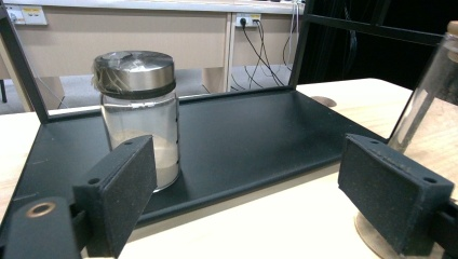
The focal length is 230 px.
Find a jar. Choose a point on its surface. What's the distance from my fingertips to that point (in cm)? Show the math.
Where the fingertips would meet: at (250, 142), depth ≈ 11.2 cm
Jar: at (134, 78), depth ≈ 14.8 cm
Ahead = object depth - fingertip depth = 14.8 - 11.2 = 3.6 cm
Right of the fingertips ≈ -7.0 cm
Down from the fingertips ≈ -3.9 cm
Total distance = √(ahead² + right² + down²) = √(3.6² + (-7.0)² + (-3.9)²) = 8.8 cm
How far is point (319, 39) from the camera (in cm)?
131.7
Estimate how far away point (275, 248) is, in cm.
17.3
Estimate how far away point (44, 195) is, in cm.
18.9
